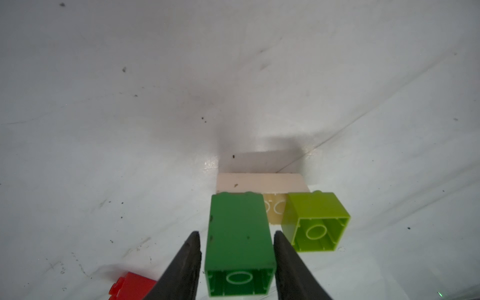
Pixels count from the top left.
<question>An instruction says 'move ___ from the red lego brick near 132,286 to reach the lime green brick near 315,220' in the camera's view. Which word would make it wrong, right or left?</question>
<answer>left</answer>
<question>Reading this image like a line of Arabic text, which would you reach first, the lime green brick near 315,220 or the red lego brick near 132,286?</question>
<answer>the lime green brick</answer>
<question>If a depth image from this camera shows near things brighter, would the lime green brick near 315,220 appear brighter than the red lego brick near 132,286?</question>
<answer>yes</answer>
